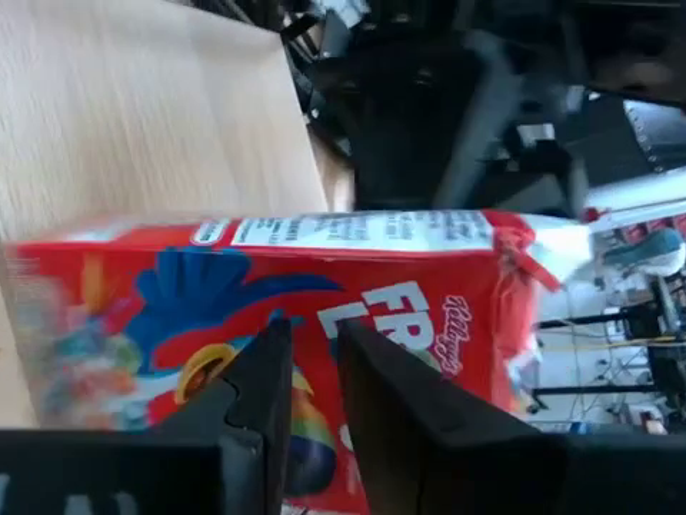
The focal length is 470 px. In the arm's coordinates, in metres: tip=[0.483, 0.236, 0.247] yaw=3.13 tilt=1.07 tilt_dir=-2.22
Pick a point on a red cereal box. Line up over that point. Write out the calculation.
Red cereal box: at (146, 298)
Spot straight below the gripper: (314, 341)
Gap right in the image ~ -0.025 m
Gap up in the image ~ 0.013 m
Image right, in the arm's axes = (cos(yaw), sin(yaw)) = (cos(3.13), sin(3.13)) = (-1.000, 0.012)
Image up, in the arm's axes = (-sin(yaw), cos(yaw)) = (-0.012, -1.000)
Move = gap right * image right + gap up * image up = -0.025 * (-1.000, 0.012) + 0.013 * (-0.012, -1.000) = (0.025, -0.013) m
New position = tip + move = (0.483, 0.236) + (0.025, -0.013) = (0.508, 0.223) m
Length of the move = sqrt(0.025**2 + (-0.013)**2) = 0.028 m
Lined up before the move (within 0.02 m)? 0.028 >= 0.02, so no
